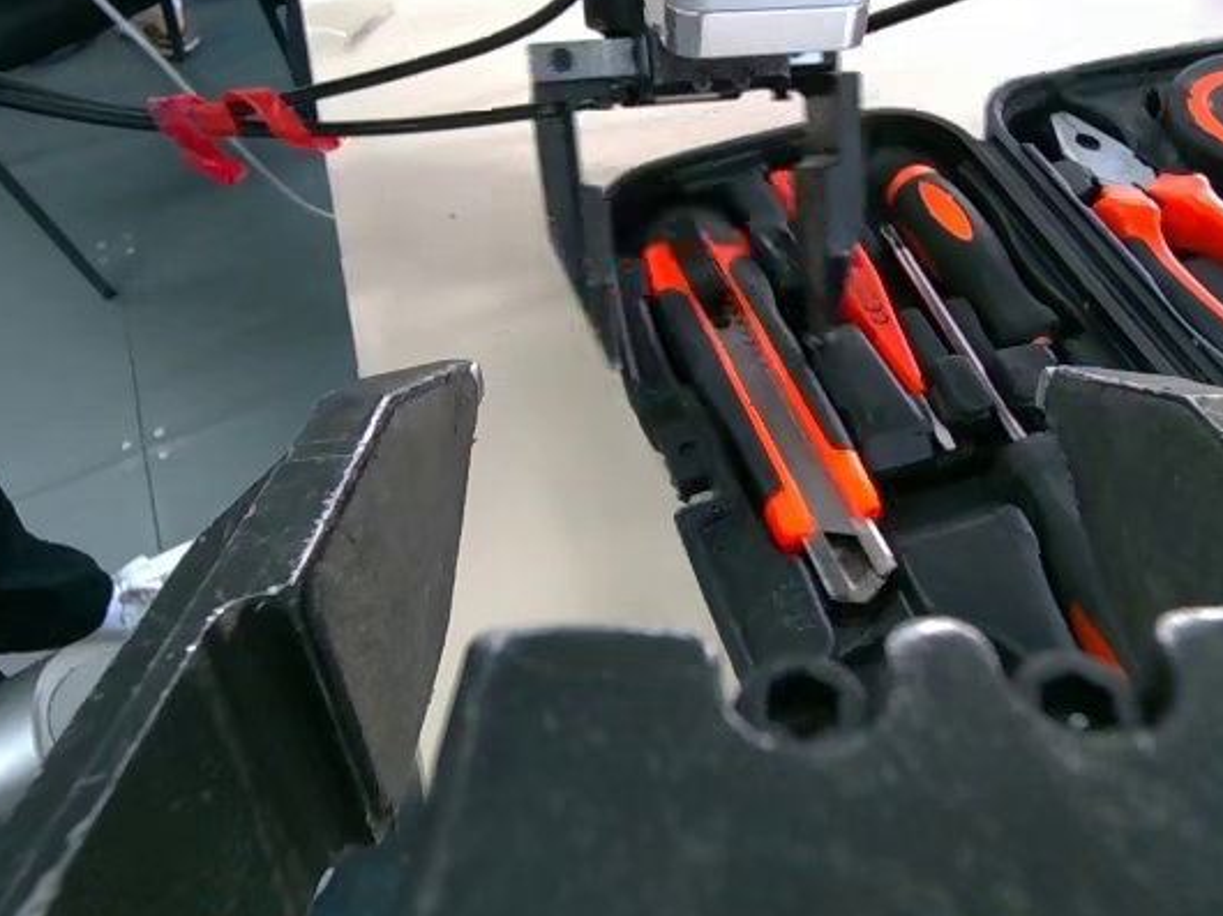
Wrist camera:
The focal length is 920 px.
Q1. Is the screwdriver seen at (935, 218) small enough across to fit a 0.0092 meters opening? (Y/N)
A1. N

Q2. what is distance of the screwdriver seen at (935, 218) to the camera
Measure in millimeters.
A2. 294

